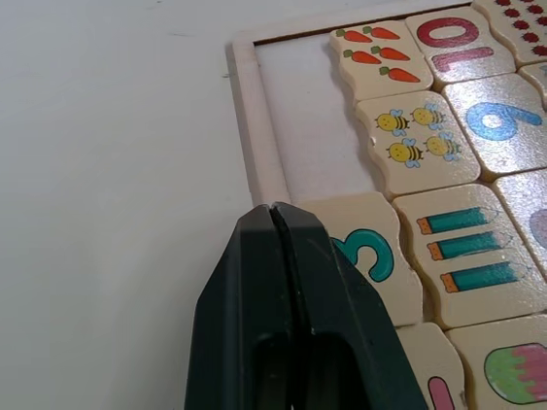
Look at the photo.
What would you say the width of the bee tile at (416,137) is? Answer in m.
0.030m.
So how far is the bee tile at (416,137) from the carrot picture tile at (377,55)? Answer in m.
0.038m.
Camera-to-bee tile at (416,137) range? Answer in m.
0.118m.
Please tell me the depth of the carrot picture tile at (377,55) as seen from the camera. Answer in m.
0.138m.
